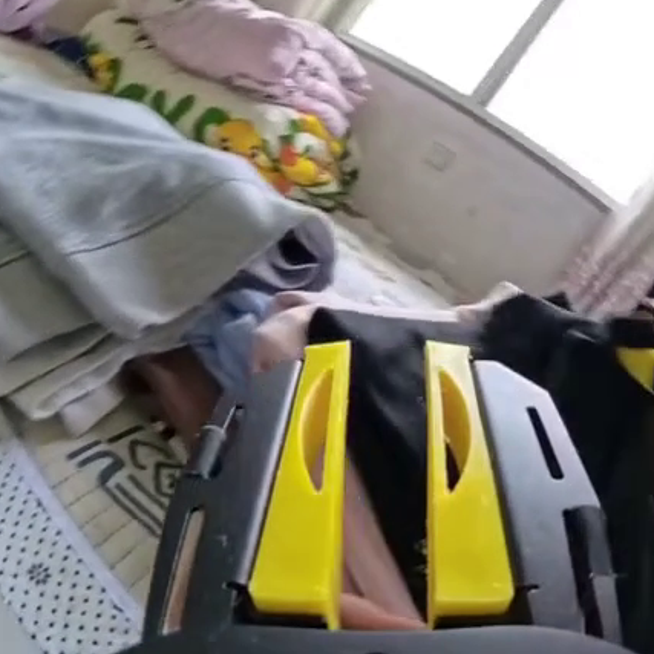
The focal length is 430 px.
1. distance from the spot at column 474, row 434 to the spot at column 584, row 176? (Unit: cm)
approx. 151.2 cm
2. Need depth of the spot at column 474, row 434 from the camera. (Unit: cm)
approx. 8.6 cm
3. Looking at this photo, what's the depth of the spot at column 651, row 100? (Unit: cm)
approx. 120.6 cm
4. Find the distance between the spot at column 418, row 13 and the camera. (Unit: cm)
approx. 156.1 cm
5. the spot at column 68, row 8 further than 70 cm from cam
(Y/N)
Y
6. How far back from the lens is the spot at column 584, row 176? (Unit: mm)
approx. 1232 mm
